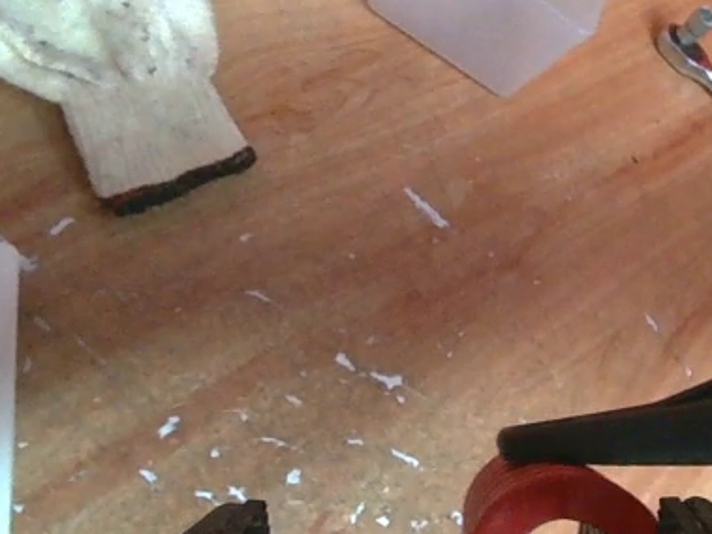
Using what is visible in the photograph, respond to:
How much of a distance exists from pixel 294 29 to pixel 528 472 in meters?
0.307

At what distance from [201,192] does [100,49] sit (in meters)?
0.070

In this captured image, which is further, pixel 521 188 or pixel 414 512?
pixel 521 188

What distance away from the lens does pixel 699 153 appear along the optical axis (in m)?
0.456

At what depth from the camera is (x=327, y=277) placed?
12.63 inches

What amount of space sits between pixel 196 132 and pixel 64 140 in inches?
1.94

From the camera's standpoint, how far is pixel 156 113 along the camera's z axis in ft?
1.010

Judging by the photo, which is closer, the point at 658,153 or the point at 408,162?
the point at 408,162

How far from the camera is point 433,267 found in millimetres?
343

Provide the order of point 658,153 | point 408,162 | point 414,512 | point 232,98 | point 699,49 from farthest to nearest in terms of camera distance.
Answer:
point 699,49 > point 658,153 > point 408,162 > point 232,98 > point 414,512

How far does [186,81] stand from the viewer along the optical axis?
319 millimetres

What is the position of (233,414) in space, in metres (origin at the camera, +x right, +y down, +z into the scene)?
(-0.045, 0.055, 0.283)

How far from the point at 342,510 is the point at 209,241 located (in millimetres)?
119

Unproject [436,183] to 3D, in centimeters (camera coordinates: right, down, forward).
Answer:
(4.1, -4.1, 36.3)

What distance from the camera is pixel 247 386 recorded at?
11.40 inches

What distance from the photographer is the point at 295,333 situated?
30.5 cm

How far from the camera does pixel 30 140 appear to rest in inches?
11.70

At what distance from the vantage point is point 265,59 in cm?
35.4

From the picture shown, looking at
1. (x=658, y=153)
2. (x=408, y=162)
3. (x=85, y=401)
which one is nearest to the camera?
(x=85, y=401)

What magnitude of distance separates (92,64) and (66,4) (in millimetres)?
30

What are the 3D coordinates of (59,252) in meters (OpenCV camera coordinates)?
(-0.108, -0.005, 0.284)

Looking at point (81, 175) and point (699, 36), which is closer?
point (81, 175)

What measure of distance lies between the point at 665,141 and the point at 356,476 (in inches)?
11.79
